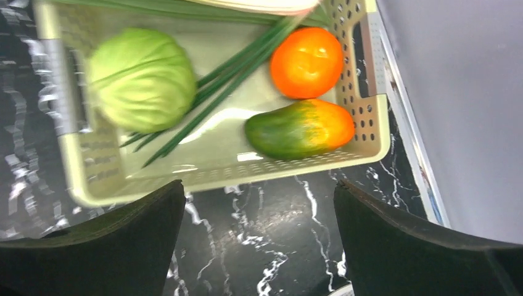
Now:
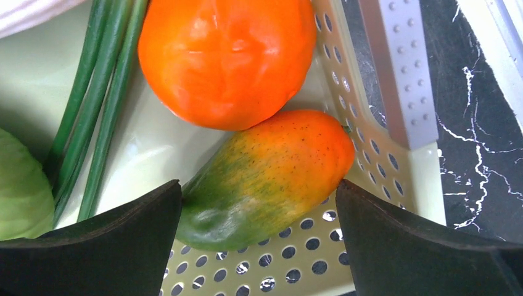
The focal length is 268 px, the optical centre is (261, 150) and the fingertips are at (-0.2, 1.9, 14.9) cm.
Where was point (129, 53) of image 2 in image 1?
[271, 50]
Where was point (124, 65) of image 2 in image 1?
[266, 53]
